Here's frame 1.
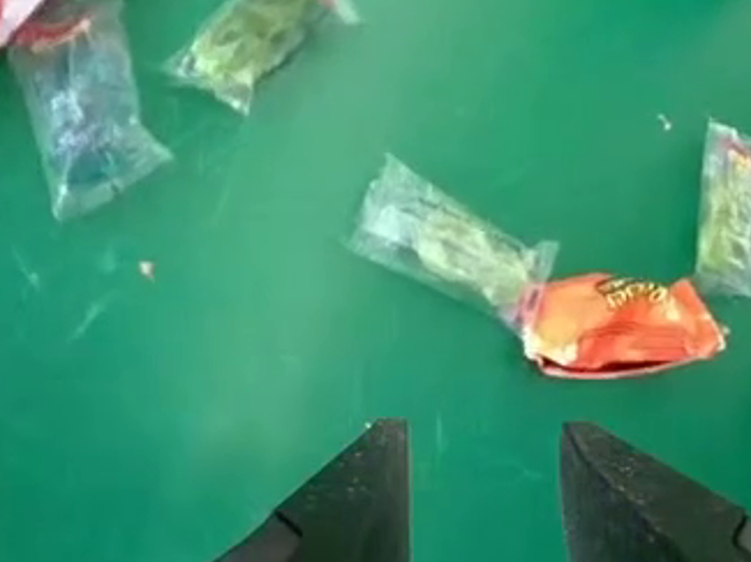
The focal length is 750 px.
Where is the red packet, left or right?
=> right
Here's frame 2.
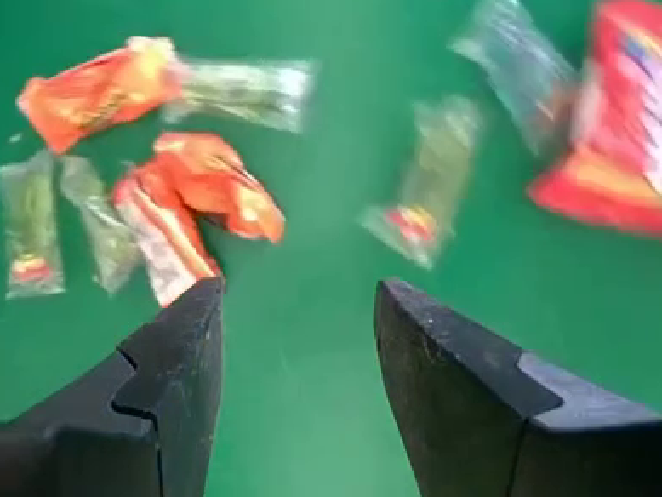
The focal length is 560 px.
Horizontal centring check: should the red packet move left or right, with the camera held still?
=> right
